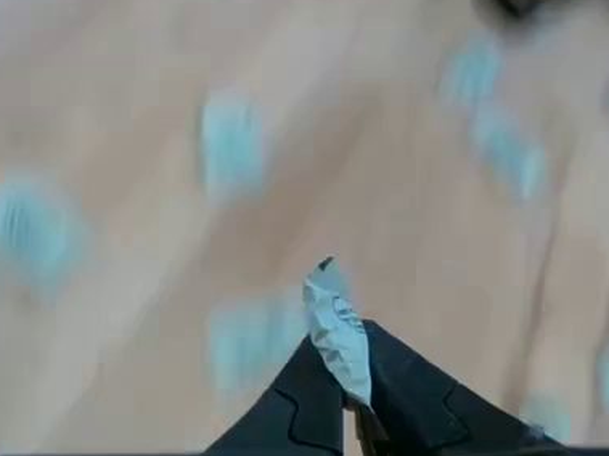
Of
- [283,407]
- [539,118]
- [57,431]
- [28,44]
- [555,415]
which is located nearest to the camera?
[283,407]

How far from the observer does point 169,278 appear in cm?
26.6

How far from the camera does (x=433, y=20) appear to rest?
0.424 m

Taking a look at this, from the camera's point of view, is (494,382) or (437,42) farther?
(437,42)

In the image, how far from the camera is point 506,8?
0.241 meters

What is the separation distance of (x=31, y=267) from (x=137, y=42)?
16.7 centimetres

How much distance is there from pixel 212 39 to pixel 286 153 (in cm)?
10.2

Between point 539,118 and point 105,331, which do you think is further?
point 539,118

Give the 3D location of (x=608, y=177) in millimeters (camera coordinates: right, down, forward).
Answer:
(221, -37, 384)

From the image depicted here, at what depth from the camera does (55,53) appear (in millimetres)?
318

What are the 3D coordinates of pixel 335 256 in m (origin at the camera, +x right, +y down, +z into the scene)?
(0.017, 0.016, 0.297)

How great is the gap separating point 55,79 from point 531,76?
34.8cm

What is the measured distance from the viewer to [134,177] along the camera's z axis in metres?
0.290

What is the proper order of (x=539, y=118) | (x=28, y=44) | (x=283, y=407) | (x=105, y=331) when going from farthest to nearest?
1. (x=539, y=118)
2. (x=28, y=44)
3. (x=105, y=331)
4. (x=283, y=407)

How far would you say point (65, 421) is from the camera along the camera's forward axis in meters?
0.223

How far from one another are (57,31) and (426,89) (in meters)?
0.252

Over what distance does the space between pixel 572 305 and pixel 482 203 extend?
8.3 centimetres

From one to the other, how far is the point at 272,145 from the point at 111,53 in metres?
0.118

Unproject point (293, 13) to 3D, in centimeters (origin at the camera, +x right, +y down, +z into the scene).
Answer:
(-0.9, -15.8, 38.8)

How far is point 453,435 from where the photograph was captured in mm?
60

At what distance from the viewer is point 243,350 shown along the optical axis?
25.6cm

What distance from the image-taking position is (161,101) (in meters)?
0.320

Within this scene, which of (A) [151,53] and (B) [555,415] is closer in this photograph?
(B) [555,415]
